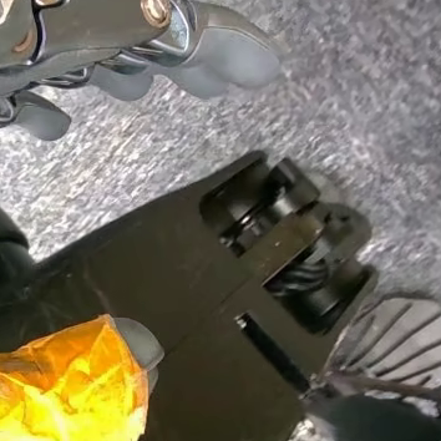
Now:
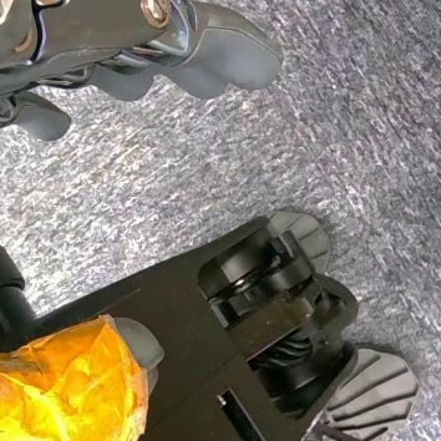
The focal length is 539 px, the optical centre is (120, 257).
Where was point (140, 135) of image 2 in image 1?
[135, 123]
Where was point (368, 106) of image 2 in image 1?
[358, 54]
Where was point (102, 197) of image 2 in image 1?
[108, 191]
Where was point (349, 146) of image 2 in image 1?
[345, 97]
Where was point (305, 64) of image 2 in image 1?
[288, 23]
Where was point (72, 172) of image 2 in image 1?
[75, 172]
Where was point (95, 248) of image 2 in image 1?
hidden
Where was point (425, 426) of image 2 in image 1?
out of view
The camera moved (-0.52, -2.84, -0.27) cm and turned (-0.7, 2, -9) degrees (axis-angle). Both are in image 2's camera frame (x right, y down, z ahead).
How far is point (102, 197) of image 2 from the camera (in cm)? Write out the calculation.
Same point in image 1: (108, 191)
Lens distortion: small
Corrected for the turn = (108, 191) rotated by (0.7, -2, 9) degrees = (100, 182)
Shift in y = 182 - 197 = -15 px
Pixels from centre = 182 - 257 = -75 px
Depth = (focal length * move down - pixels from centre * move ahead) / shift = (539 * (-2.84) - (-75) * (-0.27)) / (-15) = (-1530.76 - 20.25) / (-15) = -1551.01 / (-15) = 103.4 cm
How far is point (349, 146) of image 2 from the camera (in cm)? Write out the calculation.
Same point in image 1: (345, 97)
Lens distortion: small
Corrected for the turn = (345, 97) rotated by (0.7, -2, 9) degrees = (346, 128)
Shift in y = 128 - 146 = -18 px
Pixels from centre = 128 - 257 = -129 px
Depth = (focal length * move down - pixels from centre * move ahead) / shift = (539 * (-2.84) - (-129) * (-0.27)) / (-18) = (-1530.76 - 34.83) / (-18) = -1565.59 / (-18) = 87.0 cm
